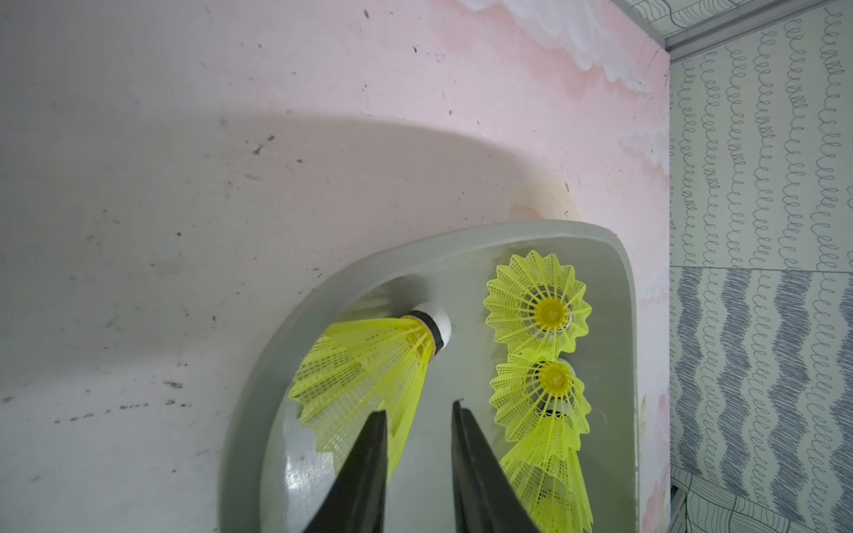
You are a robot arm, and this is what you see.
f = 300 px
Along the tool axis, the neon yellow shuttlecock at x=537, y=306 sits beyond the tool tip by 0.10 m.
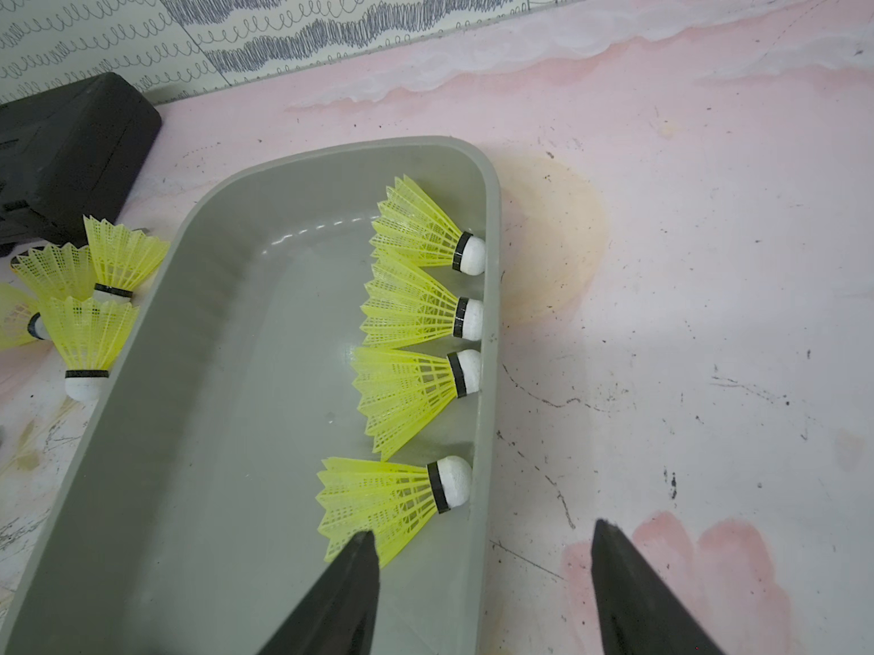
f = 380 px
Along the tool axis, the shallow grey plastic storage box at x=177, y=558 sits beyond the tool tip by 0.10 m.
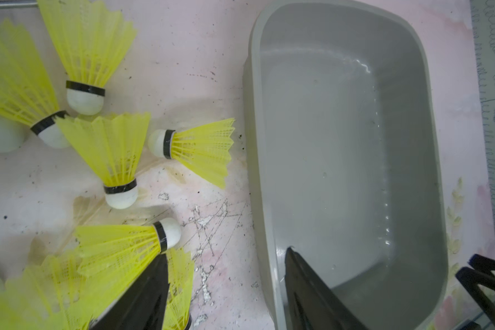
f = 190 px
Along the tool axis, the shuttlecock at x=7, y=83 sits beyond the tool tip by 0.07 m.
